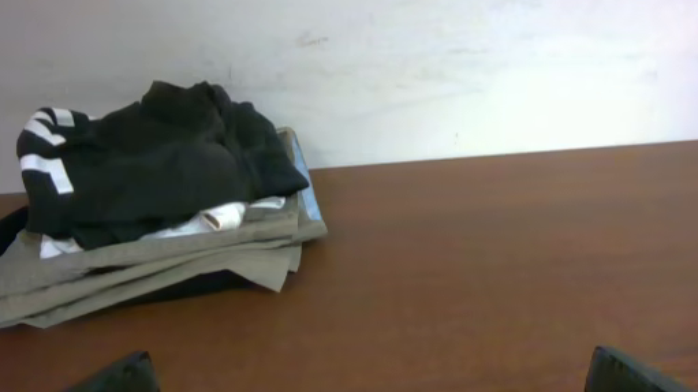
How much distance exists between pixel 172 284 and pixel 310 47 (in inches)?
13.09

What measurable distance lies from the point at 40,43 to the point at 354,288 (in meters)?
0.491

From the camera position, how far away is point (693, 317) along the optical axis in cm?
32.0

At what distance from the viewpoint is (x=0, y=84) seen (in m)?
0.583

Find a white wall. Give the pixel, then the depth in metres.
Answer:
(485, 51), 0.560 metres

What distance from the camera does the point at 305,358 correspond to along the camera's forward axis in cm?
32.7

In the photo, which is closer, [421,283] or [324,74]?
[421,283]

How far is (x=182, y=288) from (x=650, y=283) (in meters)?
0.405

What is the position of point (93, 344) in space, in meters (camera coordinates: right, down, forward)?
(-0.205, 0.120, 0.362)

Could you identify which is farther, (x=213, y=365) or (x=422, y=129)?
(x=422, y=129)

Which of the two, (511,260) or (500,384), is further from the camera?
(511,260)

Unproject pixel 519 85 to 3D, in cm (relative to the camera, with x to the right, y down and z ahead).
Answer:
(22.6, -14.6, 57.9)

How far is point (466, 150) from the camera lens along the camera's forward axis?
621 mm

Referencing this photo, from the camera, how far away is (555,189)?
51.9 cm

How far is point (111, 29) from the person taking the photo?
1.818ft

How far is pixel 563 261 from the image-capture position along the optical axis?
39.7cm

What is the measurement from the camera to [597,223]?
1.470 feet

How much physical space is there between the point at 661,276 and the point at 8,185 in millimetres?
802
